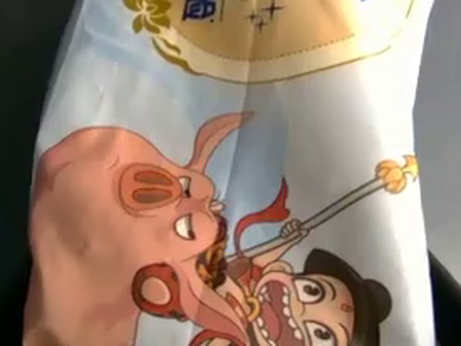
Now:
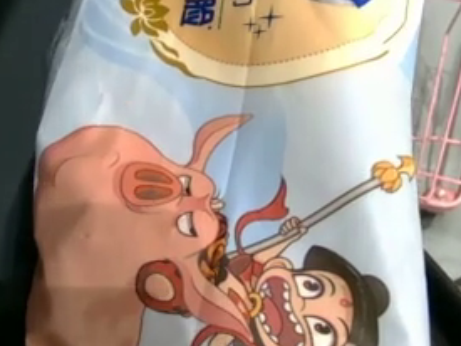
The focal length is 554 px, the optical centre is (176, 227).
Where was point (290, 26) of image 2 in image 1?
moved
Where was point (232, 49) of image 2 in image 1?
moved
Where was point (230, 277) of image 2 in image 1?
moved
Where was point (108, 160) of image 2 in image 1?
moved
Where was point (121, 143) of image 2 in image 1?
moved
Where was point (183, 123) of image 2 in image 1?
moved
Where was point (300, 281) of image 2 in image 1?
moved
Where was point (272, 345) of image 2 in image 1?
moved
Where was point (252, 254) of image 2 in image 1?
moved
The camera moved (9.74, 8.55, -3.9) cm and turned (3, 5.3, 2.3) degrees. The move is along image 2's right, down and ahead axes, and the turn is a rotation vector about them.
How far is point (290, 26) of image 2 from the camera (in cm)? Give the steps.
Match in image 1: it moved, so can't triangulate
Depth ≈ 11.2 cm
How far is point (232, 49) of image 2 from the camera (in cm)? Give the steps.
Match in image 1: it moved, so can't triangulate
Depth ≈ 11.4 cm
